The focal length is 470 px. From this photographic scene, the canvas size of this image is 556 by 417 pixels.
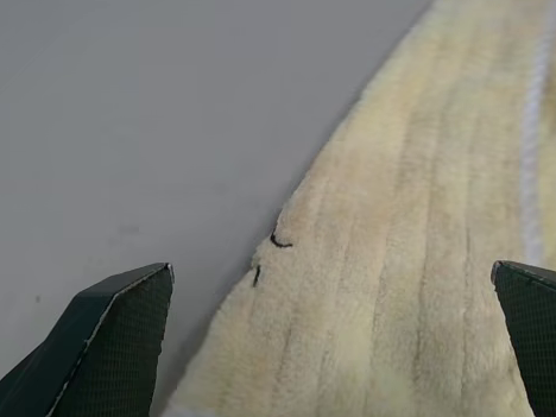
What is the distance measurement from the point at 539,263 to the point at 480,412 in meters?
0.06

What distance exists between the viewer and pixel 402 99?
19.3 centimetres

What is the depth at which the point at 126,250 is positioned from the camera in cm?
17.5

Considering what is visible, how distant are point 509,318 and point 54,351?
8.5 centimetres

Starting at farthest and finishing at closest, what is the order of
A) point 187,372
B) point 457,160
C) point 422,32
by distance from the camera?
point 422,32
point 457,160
point 187,372

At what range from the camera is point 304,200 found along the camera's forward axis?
0.542ft

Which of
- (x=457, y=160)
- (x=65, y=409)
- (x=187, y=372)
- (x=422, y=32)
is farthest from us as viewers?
(x=422, y=32)

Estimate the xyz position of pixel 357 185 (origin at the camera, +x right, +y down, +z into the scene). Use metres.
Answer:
(0.028, -0.008, 0.168)

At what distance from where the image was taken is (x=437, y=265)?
0.14 metres

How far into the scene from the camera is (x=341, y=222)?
0.519ft

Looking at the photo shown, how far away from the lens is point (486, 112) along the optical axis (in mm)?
181

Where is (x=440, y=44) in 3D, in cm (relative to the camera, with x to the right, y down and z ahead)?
(7.4, -7.4, 21.4)

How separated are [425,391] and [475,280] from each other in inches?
1.58

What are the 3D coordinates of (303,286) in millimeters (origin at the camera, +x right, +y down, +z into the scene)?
(8, 24, 141)

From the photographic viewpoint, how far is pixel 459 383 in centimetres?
12.2

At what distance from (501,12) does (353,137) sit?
0.12 m

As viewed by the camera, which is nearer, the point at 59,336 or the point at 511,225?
the point at 59,336

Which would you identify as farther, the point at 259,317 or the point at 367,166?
the point at 367,166

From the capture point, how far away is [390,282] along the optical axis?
0.14 m

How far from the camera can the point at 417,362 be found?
12.7cm

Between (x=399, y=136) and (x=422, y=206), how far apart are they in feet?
0.11

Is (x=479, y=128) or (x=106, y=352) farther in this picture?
(x=479, y=128)

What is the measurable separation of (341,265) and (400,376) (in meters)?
0.04
